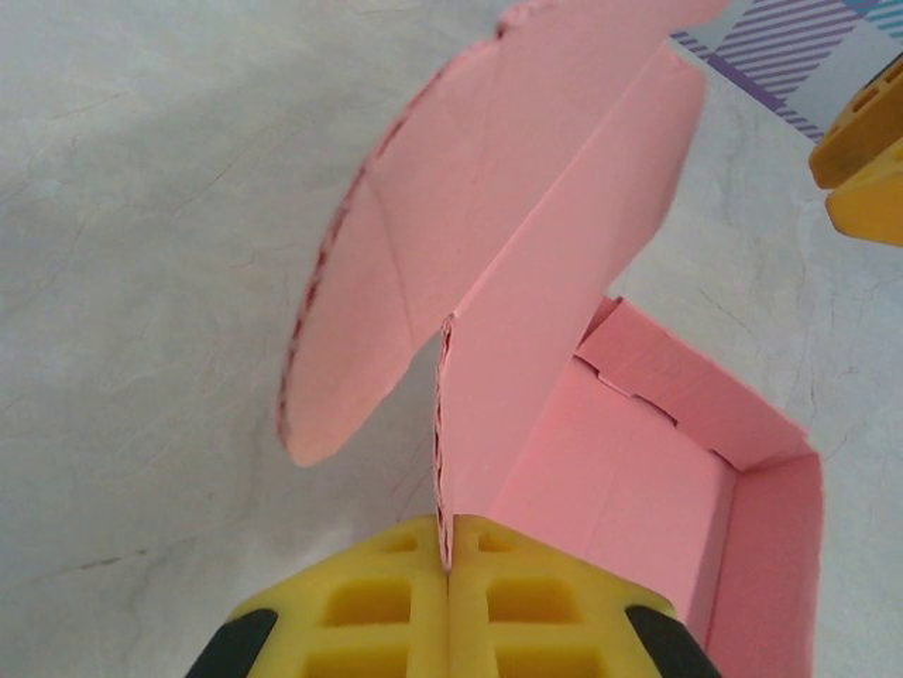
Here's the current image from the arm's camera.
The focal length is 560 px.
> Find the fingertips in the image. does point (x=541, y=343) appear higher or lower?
Higher
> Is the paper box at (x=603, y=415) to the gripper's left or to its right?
Right
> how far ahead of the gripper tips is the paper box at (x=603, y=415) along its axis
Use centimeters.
14.4 centimeters
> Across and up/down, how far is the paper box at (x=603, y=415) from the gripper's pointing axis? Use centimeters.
7.2 centimeters to the right and 6.9 centimeters down
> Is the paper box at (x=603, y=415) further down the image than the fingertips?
No
